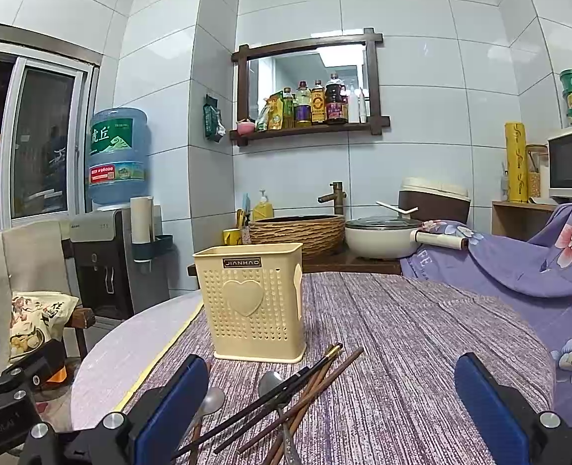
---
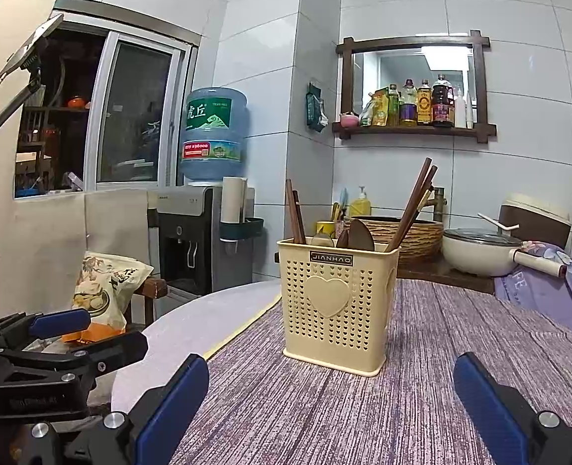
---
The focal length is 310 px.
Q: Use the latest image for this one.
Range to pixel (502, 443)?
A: Approximately 0.054 metres.
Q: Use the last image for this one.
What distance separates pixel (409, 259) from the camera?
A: Approximately 0.982 metres.
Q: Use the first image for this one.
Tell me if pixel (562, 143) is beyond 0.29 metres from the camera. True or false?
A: True.
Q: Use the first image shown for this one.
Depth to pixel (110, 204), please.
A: It's roughly 1.096 metres from the lens.
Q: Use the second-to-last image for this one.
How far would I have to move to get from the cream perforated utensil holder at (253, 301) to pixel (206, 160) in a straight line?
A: Approximately 1.069 metres.
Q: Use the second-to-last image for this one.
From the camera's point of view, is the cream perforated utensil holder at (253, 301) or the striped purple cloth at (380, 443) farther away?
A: I'd go with the cream perforated utensil holder.
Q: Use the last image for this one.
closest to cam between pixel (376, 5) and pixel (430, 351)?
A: Pixel (430, 351) sits closer.
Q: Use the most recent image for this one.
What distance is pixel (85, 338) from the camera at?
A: Estimated at 0.534 metres.
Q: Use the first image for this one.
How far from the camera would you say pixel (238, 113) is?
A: It's roughly 1.517 metres from the lens.
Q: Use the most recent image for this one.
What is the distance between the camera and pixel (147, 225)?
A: Depth: 1.252 metres.
